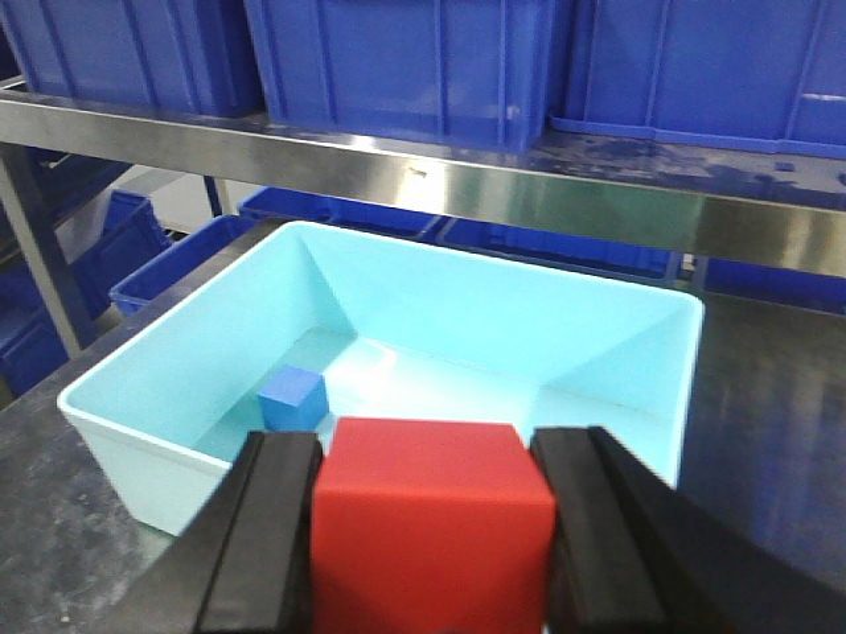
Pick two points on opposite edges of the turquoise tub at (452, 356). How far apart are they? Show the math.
True size ≈ 36.9 cm
Opposite edges: (59, 397), (699, 331)
Apparent size = √((699 − 59)² + (397 − 331)²) = 643 px
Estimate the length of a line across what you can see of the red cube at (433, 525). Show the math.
True size ≈ 3.4 cm
Opposite edges: (311, 525), (554, 525)
Apparent size = 554 − 311 = 243 px
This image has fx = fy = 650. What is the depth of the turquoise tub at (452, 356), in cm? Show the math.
Depth = focal length × true size ÷ apparent size = 650 × 36.9 ÷ 643 = 37.3 cm
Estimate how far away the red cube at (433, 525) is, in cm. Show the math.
Depth = focal length × true size ÷ apparent size = 650 × 3.4 ÷ 243 = 9.1 cm
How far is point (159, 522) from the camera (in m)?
0.404
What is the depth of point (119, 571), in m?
0.389
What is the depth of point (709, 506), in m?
0.418
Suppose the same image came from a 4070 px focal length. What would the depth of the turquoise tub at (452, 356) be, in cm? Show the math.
Depth = focal length × true size ÷ apparent size = 4070 × 36.9 ÷ 643 = 233.6 cm
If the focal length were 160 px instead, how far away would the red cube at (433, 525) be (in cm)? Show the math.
Depth = focal length × true size ÷ apparent size = 160 × 3.4 ÷ 243 = 2.2 cm
